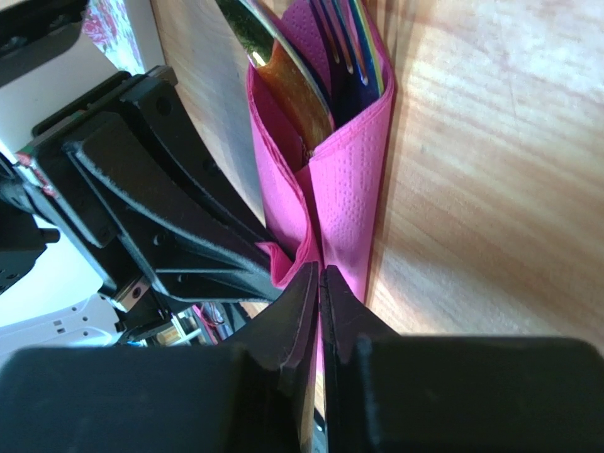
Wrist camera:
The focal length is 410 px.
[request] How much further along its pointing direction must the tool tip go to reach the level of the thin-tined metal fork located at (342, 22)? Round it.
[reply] 2 centimetres
